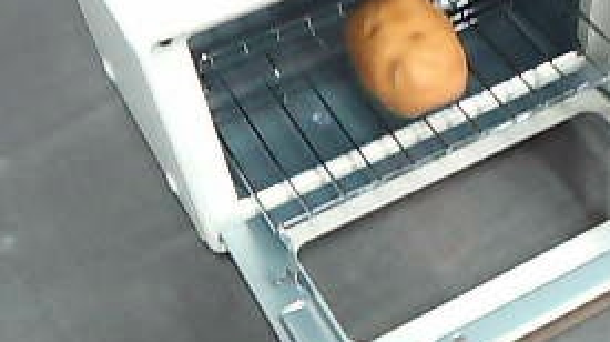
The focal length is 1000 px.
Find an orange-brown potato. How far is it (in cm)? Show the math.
Location: (404, 47)
Edges: (360, 76), (453, 29)
Span in pixels = sqrt((453 - 360)^2 + (76 - 29)^2) = 104 px
Real span: about 6.6 cm
Distance = focal length * real span / span in pixels = 1000 * 6.6 / 104 = 63.5 cm
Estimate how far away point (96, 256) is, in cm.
66.9
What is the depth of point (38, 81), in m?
0.776
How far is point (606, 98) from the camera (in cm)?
68.0
